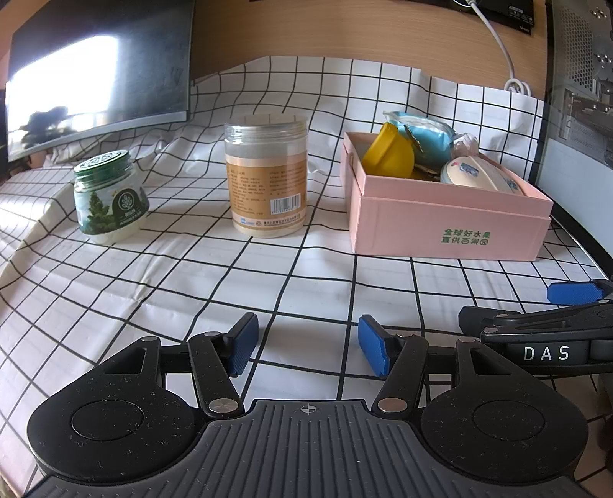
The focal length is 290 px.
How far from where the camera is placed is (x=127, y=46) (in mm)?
303

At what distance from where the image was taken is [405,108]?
0.374 m

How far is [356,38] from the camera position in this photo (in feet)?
1.175

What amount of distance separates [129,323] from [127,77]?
1.353 ft

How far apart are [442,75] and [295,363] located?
1.510 ft

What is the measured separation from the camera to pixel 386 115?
10.31 inches

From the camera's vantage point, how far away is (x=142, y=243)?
0.244 meters

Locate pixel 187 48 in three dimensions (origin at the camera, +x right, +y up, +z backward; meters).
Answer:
(-0.166, 0.285, -0.296)

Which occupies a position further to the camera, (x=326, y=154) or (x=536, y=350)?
(x=326, y=154)

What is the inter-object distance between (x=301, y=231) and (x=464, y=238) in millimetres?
146

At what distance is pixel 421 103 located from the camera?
377mm

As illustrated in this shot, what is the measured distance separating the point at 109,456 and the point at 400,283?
20.1 centimetres

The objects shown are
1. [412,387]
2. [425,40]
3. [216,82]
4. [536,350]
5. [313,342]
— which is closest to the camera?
[412,387]

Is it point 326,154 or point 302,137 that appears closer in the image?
point 302,137

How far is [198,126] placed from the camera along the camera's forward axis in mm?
443

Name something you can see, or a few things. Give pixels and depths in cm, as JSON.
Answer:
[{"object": "checked worktop", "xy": [230, 284], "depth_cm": 20.0}]

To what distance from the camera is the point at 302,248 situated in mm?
239

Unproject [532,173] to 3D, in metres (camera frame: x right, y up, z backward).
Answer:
(0.347, 0.123, -0.328)
